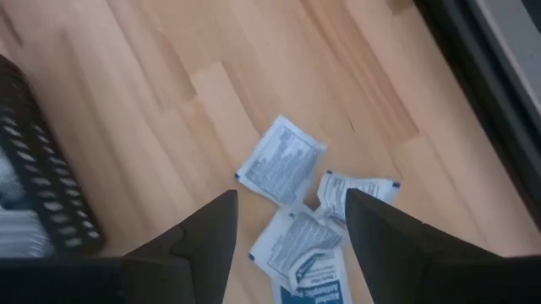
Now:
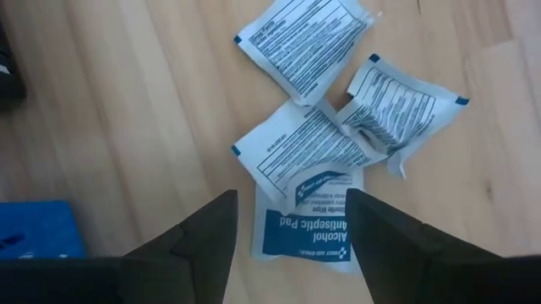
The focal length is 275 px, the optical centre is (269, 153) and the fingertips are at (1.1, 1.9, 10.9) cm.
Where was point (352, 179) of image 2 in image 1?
[334, 254]
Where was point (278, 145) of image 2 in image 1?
[278, 244]
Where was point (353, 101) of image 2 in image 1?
[323, 201]
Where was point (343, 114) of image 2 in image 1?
[318, 211]
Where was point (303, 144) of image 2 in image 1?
[294, 239]
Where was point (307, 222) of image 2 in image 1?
[309, 291]
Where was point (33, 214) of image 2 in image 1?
out of view
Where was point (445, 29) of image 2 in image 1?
[373, 138]
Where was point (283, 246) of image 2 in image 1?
out of view
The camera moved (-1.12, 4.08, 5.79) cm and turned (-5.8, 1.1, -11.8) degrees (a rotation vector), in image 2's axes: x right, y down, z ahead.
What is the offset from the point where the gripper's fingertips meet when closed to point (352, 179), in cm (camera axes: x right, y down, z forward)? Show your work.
Same point in image 1: (334, 254)
Lens distortion: small
Corrected for the turn = (334, 254) rotated by (5.8, -1.1, 11.8) degrees = (308, 233)
Parallax in y = 233 - 179 = 54 px
Pixels from centre = 233 - 153 = 80 px
Depth = (focal length * move down - pixels from centre * move ahead) / parallax = (275 * 4.08 - 80 * 5.79) / 54 = (1122 - 463.2) / 54 = 658.8 / 54 = 12.2 cm
Right of the camera = (x - centre x) * depth / focal length = (352 - 269) * 12.2 / 275 = 3.7 cm
Down from the camera = (y - centre y) * depth / focal length = (179 - 153) * 12.2 / 275 = 1.2 cm
Offset = (right, down, depth) - fingertips = (3.7, 1.2, 12.2) - (1.1, 1.9, 10.9) = (2.6, -0.7, 1.3) cm
If I closed now, would that point be between the fingertips? maybe
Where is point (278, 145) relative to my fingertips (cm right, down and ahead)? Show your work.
Same point in image 1: (278, 244)
Lens distortion: small
Corrected for the turn = (278, 244) rotated by (5.8, -1.1, 11.8) degrees = (257, 214)
Parallax in y = 214 - 145 = 69 px
Pixels from centre = 214 - 153 = 61 px
Depth = (focal length * move down - pixels from centre * move ahead) / parallax = (275 * 4.08 - 61 * 5.79) / 69 = (1122 - 353.19) / 69 = 768.81 / 69 = 11.1 cm
Right of the camera = (x - centre x) * depth / focal length = (278 - 269) * 11.1 / 275 = 0.4 cm
Down from the camera = (y - centre y) * depth / focal length = (145 - 153) * 11.1 / 275 = -0.3 cm
Offset = (right, down, depth) - fingertips = (0.4, -0.3, 11.1) - (1.1, 1.9, 10.9) = (-0.7, -2.2, 0.2) cm
If I closed now, would that point be between the fingertips? no
